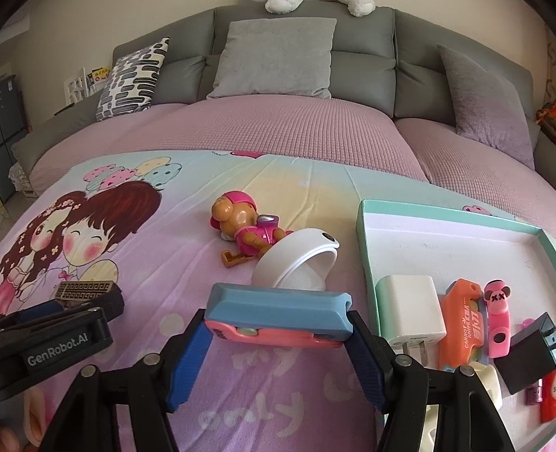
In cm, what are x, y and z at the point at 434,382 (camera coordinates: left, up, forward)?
(-5.8, -5.4, 5.6)

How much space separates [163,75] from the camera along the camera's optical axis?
826mm

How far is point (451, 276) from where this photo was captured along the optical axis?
0.158 meters

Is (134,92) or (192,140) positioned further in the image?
(134,92)

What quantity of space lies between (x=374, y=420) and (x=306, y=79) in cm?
78.0

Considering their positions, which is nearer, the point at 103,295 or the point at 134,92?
the point at 103,295

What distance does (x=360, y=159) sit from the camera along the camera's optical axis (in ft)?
1.149

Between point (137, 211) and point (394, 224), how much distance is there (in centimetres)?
26.5

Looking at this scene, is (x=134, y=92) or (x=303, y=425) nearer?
(x=303, y=425)

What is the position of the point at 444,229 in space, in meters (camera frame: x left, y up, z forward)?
(-0.164, 0.001, 0.191)

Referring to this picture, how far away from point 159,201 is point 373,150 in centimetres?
34.2

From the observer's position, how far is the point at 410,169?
349mm

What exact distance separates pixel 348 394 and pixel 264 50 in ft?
2.799

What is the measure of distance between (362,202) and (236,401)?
17.0 cm

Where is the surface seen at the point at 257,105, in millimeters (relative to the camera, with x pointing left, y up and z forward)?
(52, 315, 554)

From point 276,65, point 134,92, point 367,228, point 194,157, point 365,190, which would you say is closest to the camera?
point 367,228

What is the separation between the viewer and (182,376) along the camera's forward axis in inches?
2.60

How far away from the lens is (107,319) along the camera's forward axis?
0.115m

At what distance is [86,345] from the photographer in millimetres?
76

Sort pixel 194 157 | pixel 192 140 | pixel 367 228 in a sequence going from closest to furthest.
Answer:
pixel 367 228
pixel 194 157
pixel 192 140

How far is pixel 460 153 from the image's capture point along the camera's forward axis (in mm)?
396

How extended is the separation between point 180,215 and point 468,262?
0.286 m

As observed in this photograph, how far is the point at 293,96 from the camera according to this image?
2.085ft
